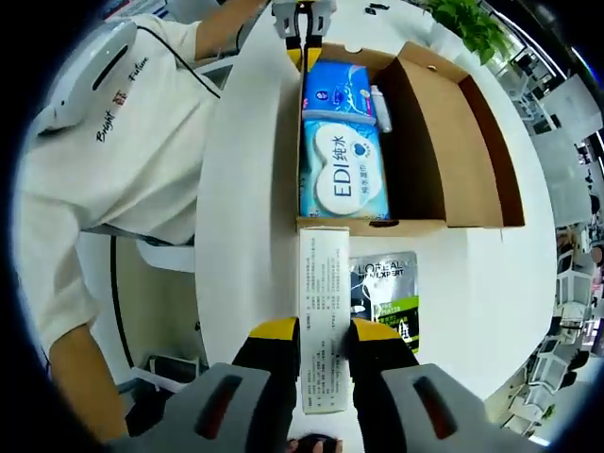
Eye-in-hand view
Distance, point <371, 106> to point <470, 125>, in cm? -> 17.6 cm
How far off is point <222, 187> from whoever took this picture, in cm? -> 24.6 cm
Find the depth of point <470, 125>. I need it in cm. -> 21.9 cm
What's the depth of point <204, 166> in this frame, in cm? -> 24.8 cm
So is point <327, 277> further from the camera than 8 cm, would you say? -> Yep
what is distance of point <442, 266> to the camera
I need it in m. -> 0.266 m
